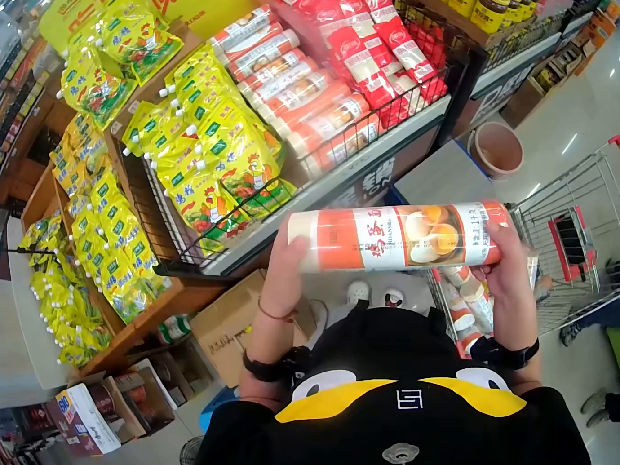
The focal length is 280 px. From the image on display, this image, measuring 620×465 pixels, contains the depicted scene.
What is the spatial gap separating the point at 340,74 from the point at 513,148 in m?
0.980

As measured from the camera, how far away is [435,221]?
0.259 m

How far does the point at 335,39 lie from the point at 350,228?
24.32 inches

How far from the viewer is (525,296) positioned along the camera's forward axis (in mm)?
246

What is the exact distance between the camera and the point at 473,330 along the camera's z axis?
70.8 cm

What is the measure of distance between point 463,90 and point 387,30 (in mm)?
321

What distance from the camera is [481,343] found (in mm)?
310

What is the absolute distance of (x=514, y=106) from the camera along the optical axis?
1304 millimetres

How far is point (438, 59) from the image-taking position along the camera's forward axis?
668 millimetres

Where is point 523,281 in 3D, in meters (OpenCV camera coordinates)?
(0.238, 0.057, 0.239)

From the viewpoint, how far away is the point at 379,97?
64.5 cm

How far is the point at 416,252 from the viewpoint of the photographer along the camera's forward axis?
0.863ft

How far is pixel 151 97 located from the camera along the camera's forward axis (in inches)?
25.59

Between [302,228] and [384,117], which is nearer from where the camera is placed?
[302,228]

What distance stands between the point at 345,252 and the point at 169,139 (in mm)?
699

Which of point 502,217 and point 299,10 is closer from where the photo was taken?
point 502,217

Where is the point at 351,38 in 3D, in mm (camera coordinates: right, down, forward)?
(102, -532, 616)

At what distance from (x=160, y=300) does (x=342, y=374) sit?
689 millimetres

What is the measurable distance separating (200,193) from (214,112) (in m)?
0.219

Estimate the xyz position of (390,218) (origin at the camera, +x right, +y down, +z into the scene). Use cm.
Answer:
(8.2, -1.4, 27.2)
